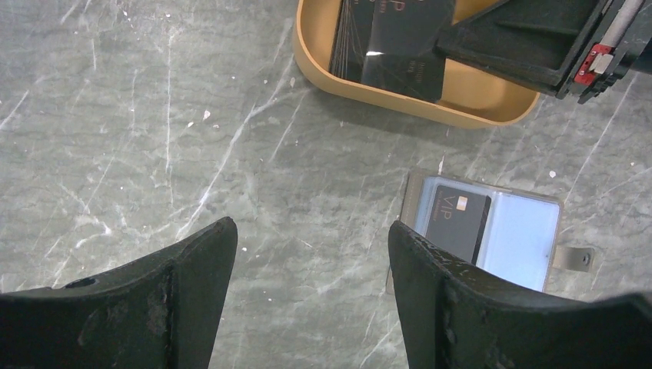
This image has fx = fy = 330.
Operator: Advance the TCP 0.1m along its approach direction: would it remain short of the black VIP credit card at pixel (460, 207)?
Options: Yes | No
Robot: No
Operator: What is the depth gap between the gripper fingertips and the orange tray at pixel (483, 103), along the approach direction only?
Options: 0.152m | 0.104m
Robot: 0.152m
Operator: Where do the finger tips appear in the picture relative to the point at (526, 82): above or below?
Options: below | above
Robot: below
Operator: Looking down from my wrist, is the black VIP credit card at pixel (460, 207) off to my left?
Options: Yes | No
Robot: No
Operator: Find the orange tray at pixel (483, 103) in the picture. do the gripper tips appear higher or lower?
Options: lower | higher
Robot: lower
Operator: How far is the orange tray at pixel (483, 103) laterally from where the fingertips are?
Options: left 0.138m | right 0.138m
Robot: right 0.138m
